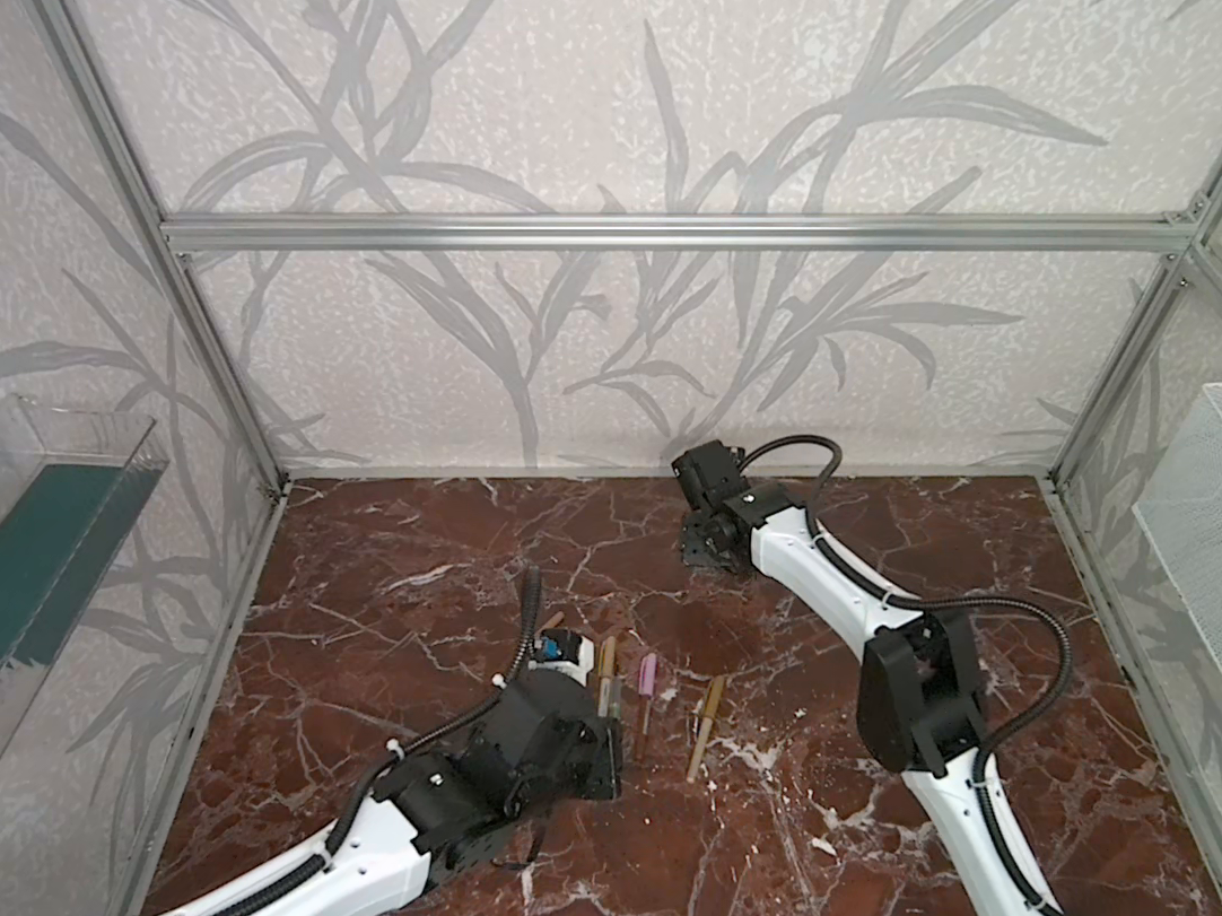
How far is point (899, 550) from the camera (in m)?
1.160
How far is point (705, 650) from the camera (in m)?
1.043
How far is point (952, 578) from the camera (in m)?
1.119
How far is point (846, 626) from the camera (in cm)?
71.6
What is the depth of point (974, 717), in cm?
69.0
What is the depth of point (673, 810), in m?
0.912
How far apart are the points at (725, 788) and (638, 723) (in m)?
0.126
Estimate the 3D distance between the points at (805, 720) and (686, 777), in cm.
16.4
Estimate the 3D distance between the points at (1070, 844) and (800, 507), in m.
0.478
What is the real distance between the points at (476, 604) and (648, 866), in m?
0.405
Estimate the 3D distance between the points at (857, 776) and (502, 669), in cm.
43.6
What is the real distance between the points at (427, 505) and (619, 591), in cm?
32.3
